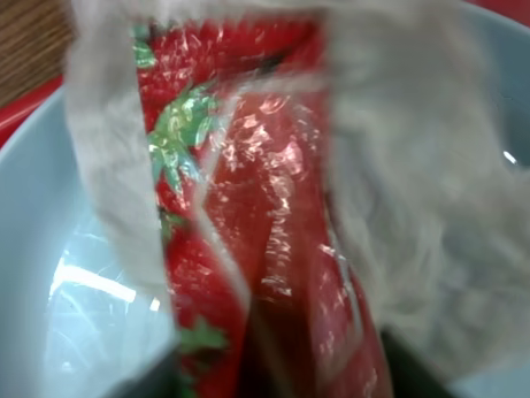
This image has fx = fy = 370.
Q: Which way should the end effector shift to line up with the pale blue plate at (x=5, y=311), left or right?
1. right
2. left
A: 2
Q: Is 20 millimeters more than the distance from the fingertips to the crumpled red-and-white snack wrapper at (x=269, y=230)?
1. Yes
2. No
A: 2
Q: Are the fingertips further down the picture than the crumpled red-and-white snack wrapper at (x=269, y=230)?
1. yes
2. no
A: 1
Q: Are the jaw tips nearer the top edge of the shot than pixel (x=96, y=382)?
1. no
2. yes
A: 2
